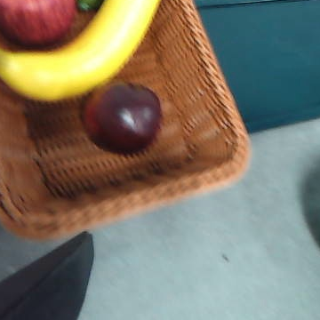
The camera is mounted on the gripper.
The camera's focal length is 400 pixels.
Determine the left-right offset of the plum located at (x=123, y=116) from the fingertips. I need it in millimetres. A rough figure will do. Answer in a sentence.

The left/right gap between the gripper fingers and the plum located at (x=123, y=116) measures 71 mm left.

What 3D move, in the hand's own frame, puts the fingertips on the banana located at (x=81, y=40) in millimetres? A rough figure will do. Answer in a sentence.

In gripper coordinates, the offset from the fingertips to the banana located at (x=81, y=40) is 115 mm left, 33 mm up and 244 mm forward.

how far is the wicker basket located at (x=214, y=157) off the gripper centerline, left or right in millimetres? A rough figure will do. Answer in a sentence.

The horizontal offset in the image from the tool tip to the wicker basket located at (x=214, y=157) is 3 mm left.

How far to go forward till I'm level with the wicker basket located at (x=214, y=157) in millimetres? A rough figure will do. Answer in a sentence.

Ignoring sideways offset, the wicker basket located at (x=214, y=157) is ahead of the fingertips along the gripper's pointing direction by 217 mm.

How far is the plum located at (x=123, y=116) beyond where the jaws currently end, along the gripper axis in millimetres? A rough figure will do. Answer in a sentence.

Only counting the approach direction, the plum located at (x=123, y=116) is forward of the fingertip plane by 185 mm.

